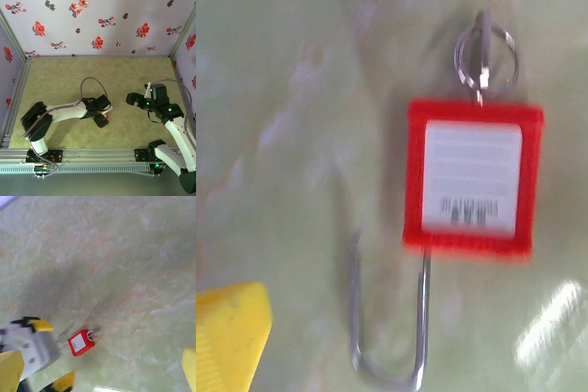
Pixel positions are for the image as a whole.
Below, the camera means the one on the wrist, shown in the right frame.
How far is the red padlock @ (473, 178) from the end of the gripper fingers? 3.0 cm.
